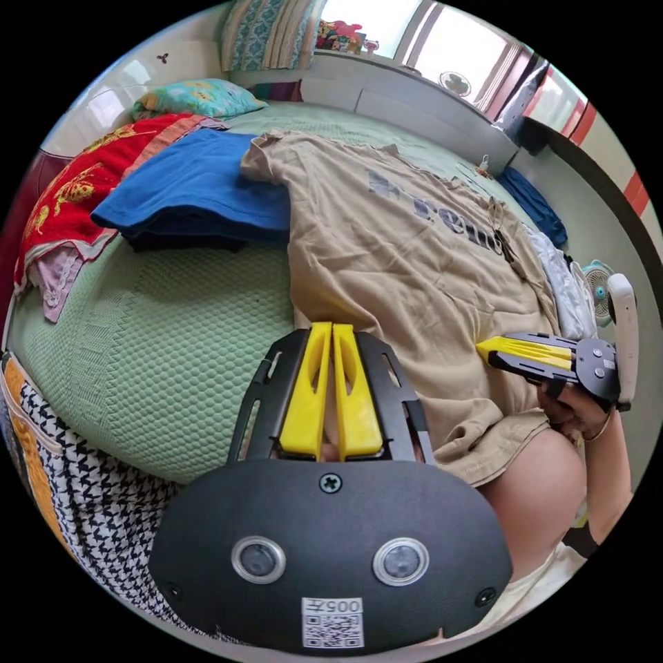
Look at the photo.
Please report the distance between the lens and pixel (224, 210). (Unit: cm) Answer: ~19.2 centimeters
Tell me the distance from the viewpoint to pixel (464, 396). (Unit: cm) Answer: ~26.5 centimeters
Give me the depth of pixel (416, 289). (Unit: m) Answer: ~0.299 meters
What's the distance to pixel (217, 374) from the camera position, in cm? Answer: ~20.3 centimeters
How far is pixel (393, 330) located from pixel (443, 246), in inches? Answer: ~10.1 inches
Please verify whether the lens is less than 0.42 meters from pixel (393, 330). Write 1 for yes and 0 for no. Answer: 1
